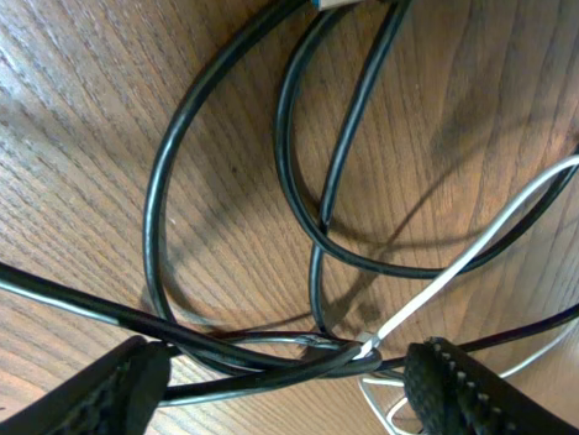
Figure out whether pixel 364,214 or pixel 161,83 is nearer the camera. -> Pixel 161,83
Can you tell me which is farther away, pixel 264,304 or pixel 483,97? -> Pixel 264,304
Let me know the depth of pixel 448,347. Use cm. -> About 8.6 centimetres
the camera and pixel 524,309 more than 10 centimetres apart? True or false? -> True
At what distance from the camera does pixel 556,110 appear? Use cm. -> About 14.0 centimetres
